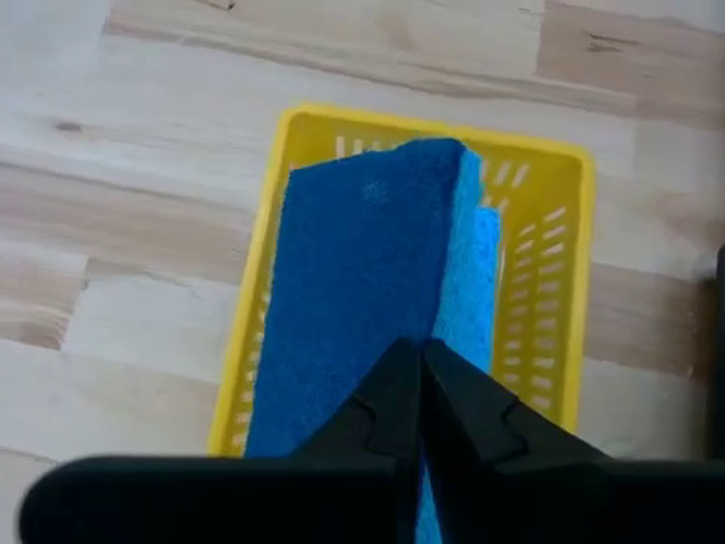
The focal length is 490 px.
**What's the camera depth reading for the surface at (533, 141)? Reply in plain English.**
The camera is 0.177m from the surface at (533, 141).

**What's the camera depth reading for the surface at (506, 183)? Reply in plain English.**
The camera is 0.197m from the surface at (506, 183).

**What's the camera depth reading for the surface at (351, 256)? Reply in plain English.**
The camera is 0.124m from the surface at (351, 256).

